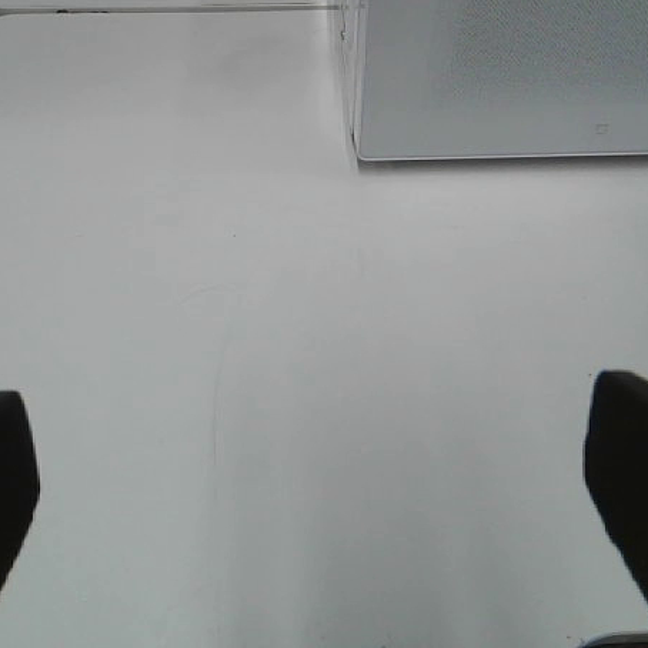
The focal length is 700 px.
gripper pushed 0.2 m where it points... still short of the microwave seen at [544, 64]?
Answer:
yes
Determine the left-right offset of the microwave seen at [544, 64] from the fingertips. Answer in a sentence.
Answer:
The sideways correction needed to align the end effector with the microwave seen at [544, 64] is 163 mm right.
